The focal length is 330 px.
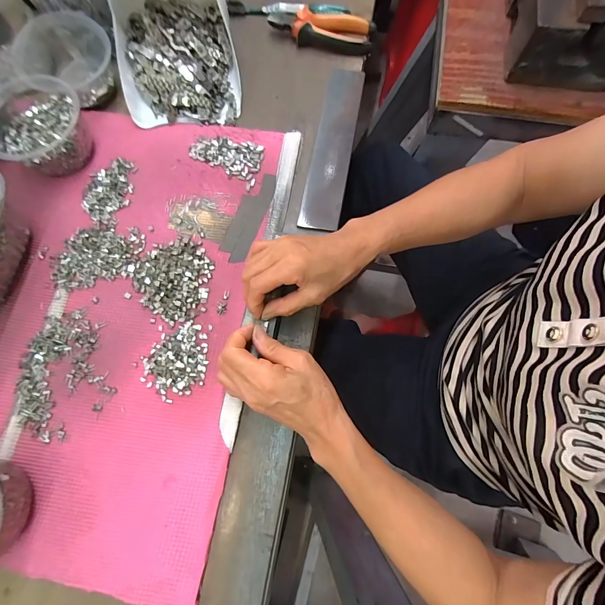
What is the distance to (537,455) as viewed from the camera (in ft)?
0.800

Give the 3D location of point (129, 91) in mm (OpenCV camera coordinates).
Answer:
(-232, -282, 438)

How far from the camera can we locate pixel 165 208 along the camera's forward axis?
1.332ft

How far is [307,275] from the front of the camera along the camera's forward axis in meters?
0.300

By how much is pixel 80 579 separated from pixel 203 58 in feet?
1.968

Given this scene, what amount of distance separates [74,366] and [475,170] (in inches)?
19.09

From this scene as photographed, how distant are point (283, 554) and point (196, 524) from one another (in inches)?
33.11

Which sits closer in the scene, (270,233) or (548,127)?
(270,233)

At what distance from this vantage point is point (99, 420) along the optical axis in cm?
34.1

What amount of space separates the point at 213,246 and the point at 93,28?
0.338 metres

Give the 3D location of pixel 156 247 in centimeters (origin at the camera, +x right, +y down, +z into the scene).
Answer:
(-17.3, -6.5, 39.0)

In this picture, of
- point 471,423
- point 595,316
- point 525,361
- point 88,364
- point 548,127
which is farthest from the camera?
point 548,127

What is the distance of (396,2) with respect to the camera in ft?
4.109

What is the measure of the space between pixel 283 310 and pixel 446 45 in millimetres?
516

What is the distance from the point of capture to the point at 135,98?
17.35 inches

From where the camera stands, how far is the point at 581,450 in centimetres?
21.4

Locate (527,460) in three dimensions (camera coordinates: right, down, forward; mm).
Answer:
(175, 123, 255)

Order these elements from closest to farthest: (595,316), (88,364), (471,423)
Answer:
(595,316), (88,364), (471,423)

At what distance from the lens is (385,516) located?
10.73 inches

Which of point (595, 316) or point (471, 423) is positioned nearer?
point (595, 316)

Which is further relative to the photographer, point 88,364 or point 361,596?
point 361,596

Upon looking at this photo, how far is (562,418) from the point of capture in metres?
0.231

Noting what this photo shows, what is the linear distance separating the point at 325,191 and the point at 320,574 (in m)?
1.063
